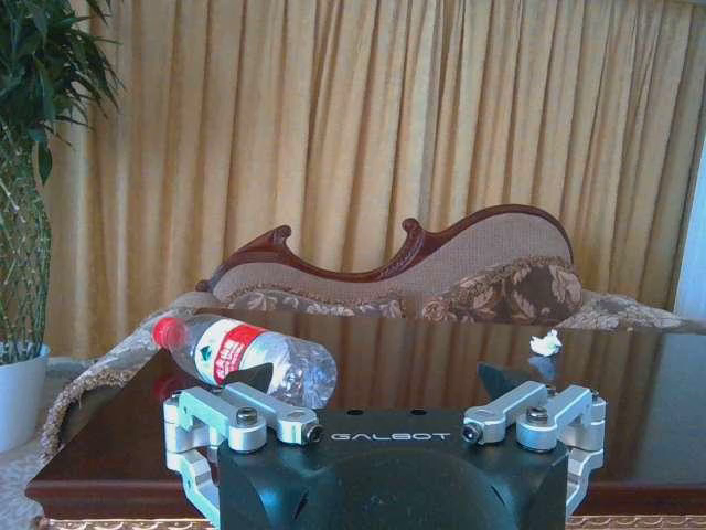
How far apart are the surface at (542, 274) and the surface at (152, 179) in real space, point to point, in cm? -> Approximately 193.7 cm.
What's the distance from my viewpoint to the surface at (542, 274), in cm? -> That's 175.1 cm.
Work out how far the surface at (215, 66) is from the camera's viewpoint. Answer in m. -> Roughly 2.214 m from the viewpoint.
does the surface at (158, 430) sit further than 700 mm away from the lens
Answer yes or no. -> No
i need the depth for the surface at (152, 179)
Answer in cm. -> Its depth is about 224.7 cm.
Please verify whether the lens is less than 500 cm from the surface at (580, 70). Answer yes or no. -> Yes
